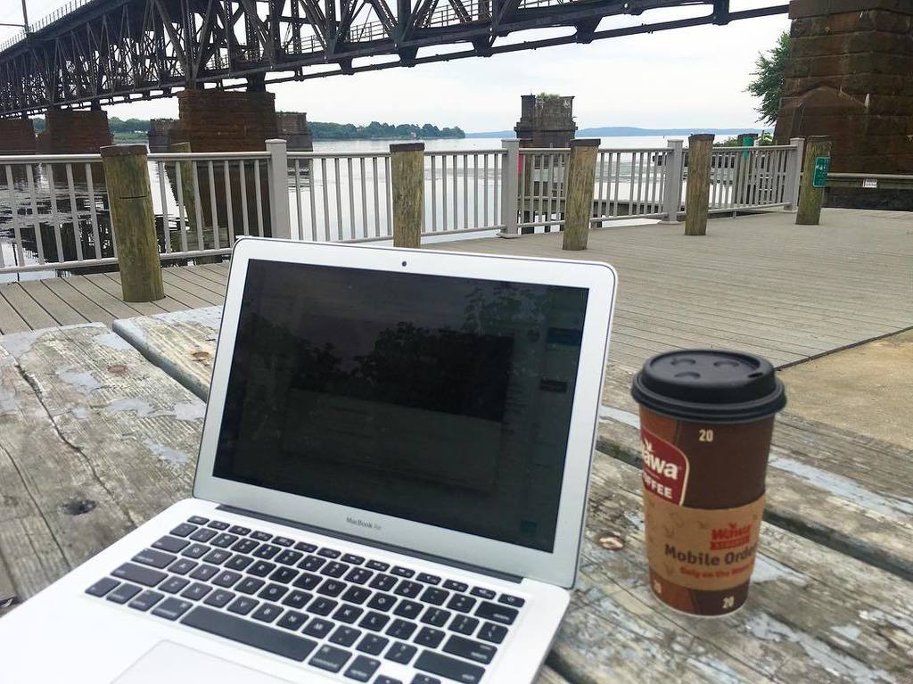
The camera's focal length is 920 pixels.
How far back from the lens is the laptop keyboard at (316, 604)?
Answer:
59.2 cm
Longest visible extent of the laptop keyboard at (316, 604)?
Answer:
26.3 cm
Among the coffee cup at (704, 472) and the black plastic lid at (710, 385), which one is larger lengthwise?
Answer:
The coffee cup
